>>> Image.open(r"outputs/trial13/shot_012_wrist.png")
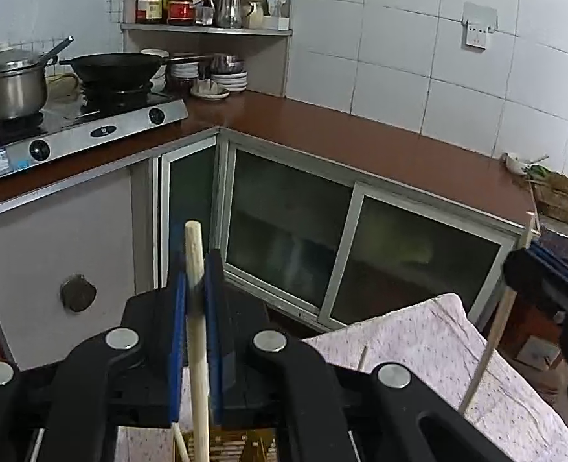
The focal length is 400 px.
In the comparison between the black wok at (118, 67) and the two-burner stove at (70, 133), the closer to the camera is the two-burner stove.
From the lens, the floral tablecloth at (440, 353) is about 587 mm away.
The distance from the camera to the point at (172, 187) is 1271 mm.
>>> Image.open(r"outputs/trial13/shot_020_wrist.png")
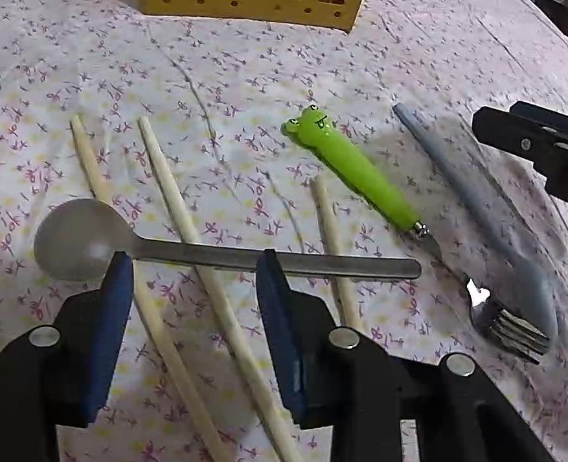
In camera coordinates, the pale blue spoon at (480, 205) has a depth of 215 mm.
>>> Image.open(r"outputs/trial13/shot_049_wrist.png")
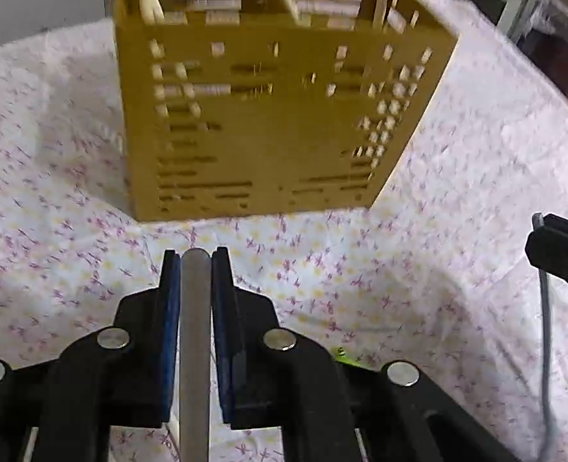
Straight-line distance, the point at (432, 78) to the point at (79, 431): 193 mm.
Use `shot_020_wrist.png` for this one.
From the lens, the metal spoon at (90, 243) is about 143 mm away.
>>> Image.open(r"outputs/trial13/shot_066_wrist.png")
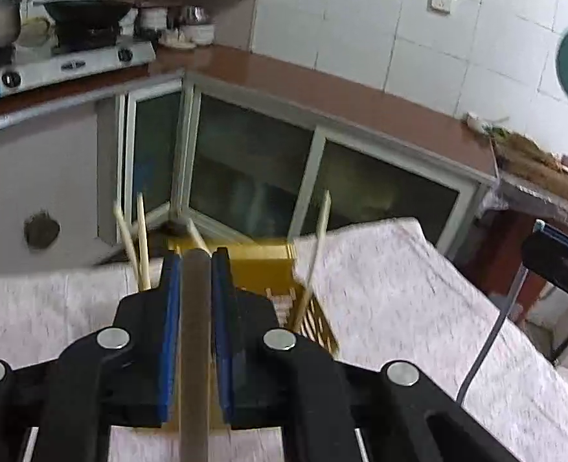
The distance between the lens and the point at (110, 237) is 1384 mm.
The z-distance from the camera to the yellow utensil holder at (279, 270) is 337 mm.
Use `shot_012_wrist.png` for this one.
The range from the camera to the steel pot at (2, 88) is 769 mm.
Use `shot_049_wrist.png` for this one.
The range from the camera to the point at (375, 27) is 144 mm.
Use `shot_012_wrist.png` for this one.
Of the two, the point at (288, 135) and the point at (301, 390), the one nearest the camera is the point at (301, 390).
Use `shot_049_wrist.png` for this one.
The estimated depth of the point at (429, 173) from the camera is 292 mm.
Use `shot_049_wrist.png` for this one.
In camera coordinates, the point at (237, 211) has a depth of 231 mm.
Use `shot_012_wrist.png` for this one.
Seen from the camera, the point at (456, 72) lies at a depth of 1409 mm.
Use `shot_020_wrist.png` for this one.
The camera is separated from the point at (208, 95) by 199 mm.
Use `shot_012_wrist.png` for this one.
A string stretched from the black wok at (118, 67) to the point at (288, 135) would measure 610 mm.
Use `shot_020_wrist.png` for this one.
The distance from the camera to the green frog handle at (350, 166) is 194 mm.
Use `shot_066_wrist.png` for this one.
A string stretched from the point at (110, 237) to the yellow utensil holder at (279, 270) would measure 1223 mm.
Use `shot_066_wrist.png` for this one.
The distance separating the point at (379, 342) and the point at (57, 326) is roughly 380 mm.
